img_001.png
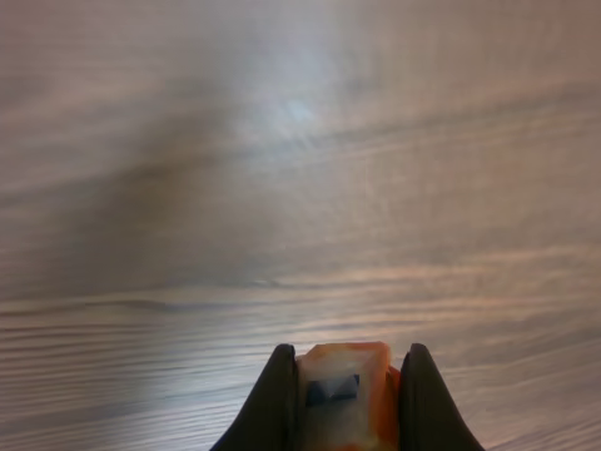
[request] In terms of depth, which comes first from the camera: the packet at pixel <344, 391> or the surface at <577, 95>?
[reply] The packet at pixel <344, 391>
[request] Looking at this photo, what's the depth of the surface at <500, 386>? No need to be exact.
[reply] 31 cm
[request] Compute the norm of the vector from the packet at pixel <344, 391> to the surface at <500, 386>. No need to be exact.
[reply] 31 cm
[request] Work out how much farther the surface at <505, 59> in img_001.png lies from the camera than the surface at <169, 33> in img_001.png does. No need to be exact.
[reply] 4 cm
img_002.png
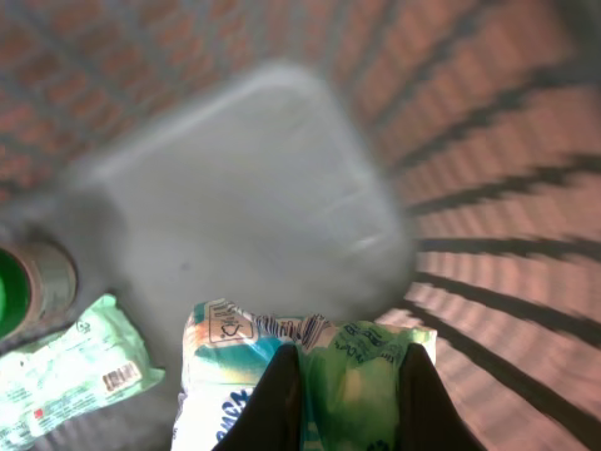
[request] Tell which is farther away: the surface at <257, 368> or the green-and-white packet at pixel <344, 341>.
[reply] The surface at <257, 368>
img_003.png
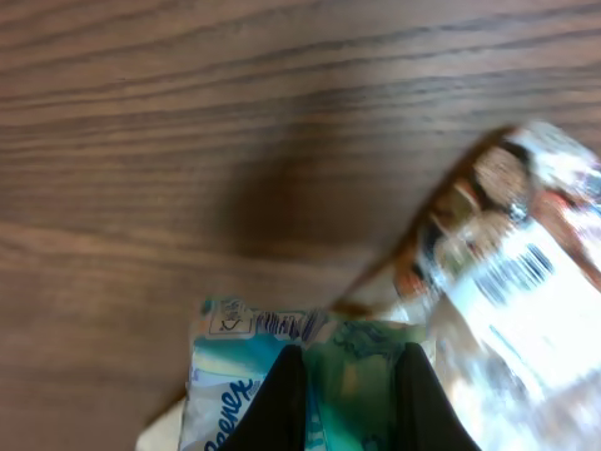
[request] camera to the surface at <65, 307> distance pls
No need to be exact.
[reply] 20 cm
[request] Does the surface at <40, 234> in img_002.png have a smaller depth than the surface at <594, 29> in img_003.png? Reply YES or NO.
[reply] NO
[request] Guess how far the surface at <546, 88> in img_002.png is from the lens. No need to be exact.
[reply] 14 cm
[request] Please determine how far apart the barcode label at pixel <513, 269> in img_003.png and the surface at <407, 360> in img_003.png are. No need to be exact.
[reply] 8 cm
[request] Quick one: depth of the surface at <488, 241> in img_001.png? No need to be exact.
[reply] 28 cm
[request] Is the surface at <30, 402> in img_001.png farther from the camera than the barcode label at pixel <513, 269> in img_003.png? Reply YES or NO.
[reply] YES
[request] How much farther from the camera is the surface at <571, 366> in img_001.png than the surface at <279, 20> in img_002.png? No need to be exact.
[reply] 5 cm
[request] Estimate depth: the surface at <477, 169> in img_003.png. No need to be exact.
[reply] 14 cm
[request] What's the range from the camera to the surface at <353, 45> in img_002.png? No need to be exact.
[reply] 25 cm
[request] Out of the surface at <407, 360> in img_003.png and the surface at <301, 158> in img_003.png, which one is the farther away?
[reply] The surface at <301, 158> in img_003.png
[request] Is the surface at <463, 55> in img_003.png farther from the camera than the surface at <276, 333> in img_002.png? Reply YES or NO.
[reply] YES
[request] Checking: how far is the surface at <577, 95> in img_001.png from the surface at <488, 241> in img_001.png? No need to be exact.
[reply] 12 cm
